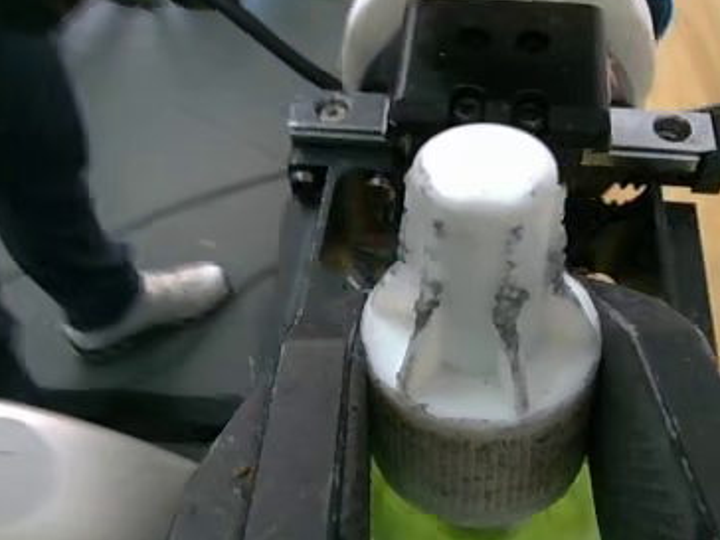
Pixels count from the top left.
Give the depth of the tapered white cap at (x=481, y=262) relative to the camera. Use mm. 72 millimeters
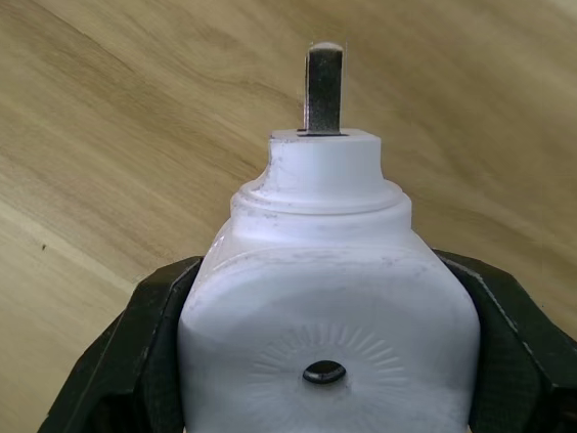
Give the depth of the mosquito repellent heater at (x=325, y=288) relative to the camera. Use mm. 66 millimeters
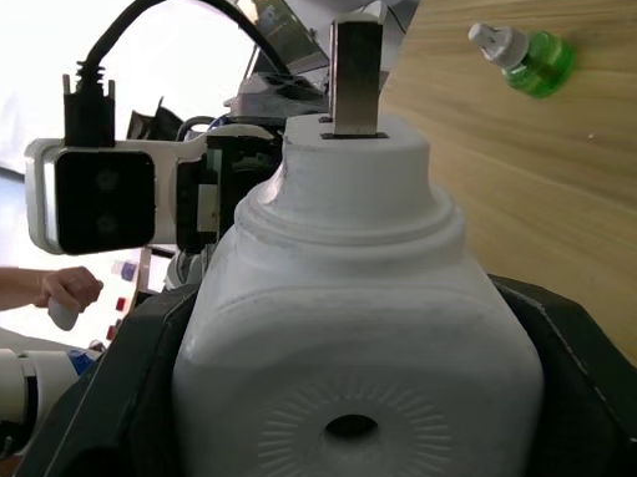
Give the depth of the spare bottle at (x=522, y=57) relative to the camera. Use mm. 377 millimeters
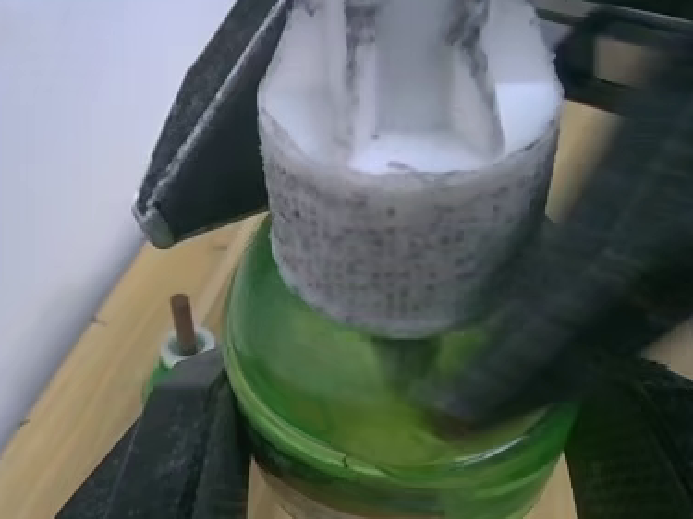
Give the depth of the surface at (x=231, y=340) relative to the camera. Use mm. 75 millimeters
